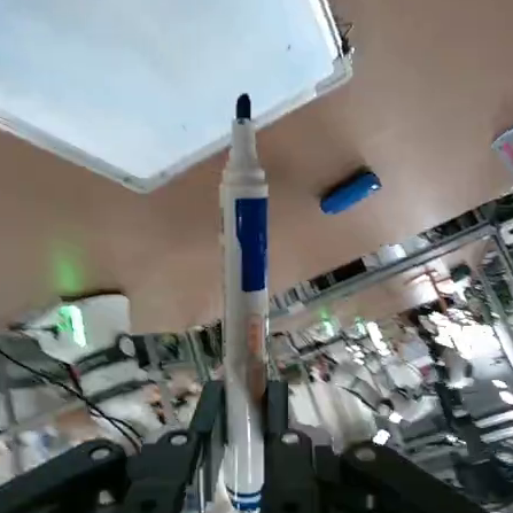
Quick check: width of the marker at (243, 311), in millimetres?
13 millimetres
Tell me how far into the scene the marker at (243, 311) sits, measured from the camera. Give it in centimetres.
13.2 centimetres
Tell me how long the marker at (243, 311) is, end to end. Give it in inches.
5.1 inches
